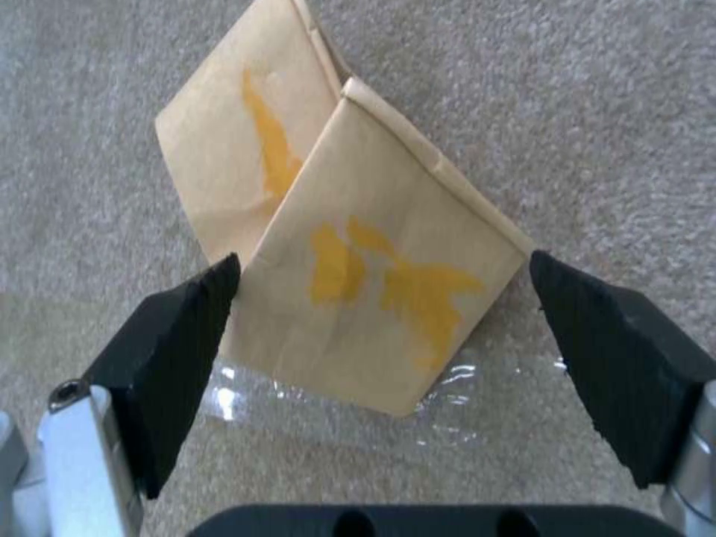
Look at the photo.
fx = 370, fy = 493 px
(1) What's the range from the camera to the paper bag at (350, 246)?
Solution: 12.2 centimetres.
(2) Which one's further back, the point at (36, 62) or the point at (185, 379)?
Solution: The point at (36, 62).
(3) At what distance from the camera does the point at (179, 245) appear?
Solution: 23.4 centimetres.
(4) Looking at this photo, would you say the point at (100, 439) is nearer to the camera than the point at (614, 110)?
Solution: Yes.
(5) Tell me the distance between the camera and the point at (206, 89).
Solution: 13.9 centimetres.
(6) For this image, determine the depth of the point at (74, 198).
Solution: 26.8 centimetres.
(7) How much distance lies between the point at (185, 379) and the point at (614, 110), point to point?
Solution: 18.7 centimetres.
